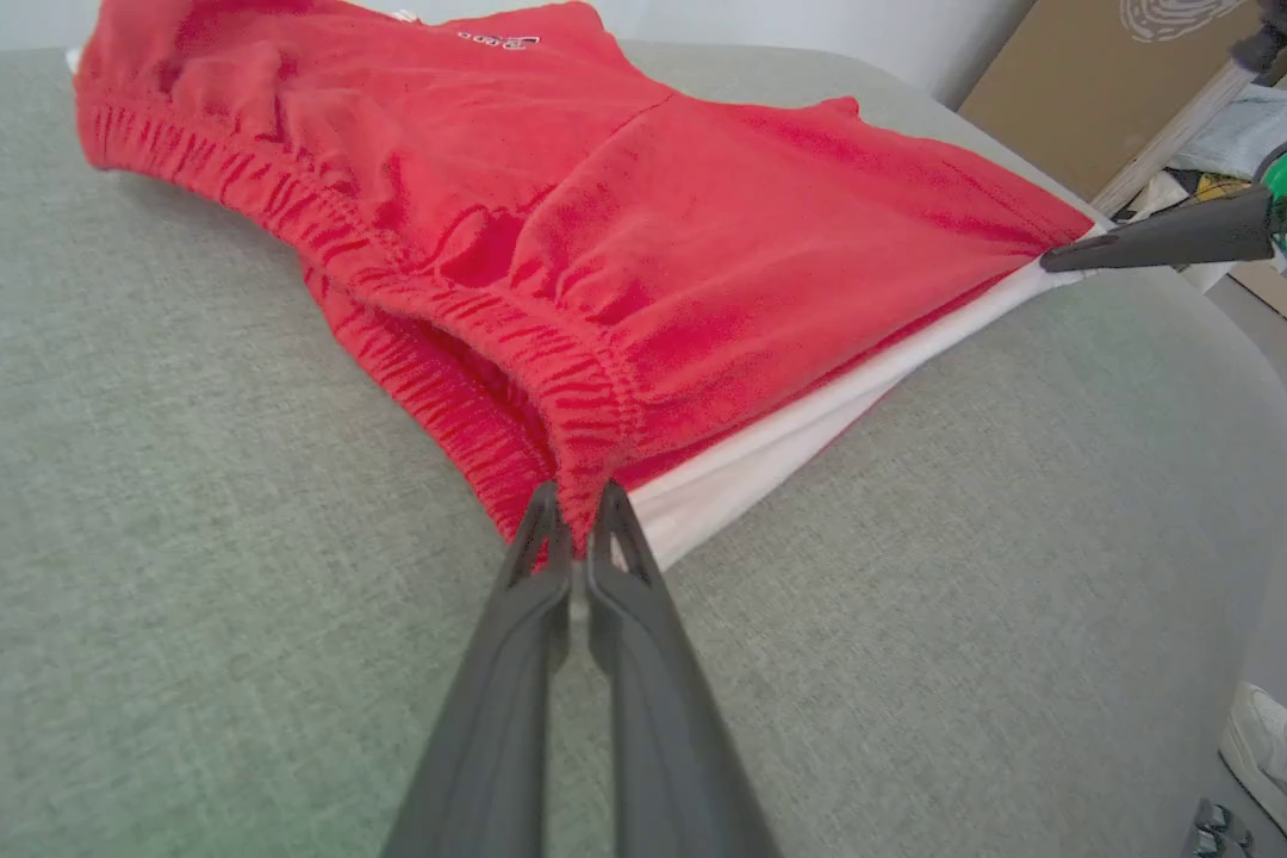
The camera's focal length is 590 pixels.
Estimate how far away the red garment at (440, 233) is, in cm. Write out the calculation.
Real span: about 21.6 cm
Edges: (77, 104), (834, 373)
Apparent span = sqrt((834 - 77)^2 + (373 - 104)^2) = 803 px
Distance = focal length * real span / apparent span = 590 * 21.6 / 803 = 15.9 cm
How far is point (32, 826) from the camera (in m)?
0.08
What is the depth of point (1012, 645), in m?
0.16
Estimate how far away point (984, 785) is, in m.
0.14
